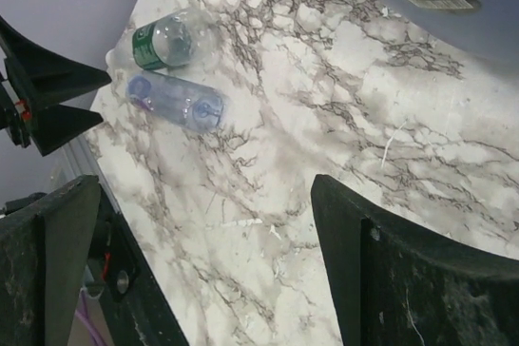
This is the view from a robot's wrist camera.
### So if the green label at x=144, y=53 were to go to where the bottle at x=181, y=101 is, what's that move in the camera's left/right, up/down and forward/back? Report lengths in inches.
Right: 2.0 inches / down: 2.5 inches / back: 0.7 inches.

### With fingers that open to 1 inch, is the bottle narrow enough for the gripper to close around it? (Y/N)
N.

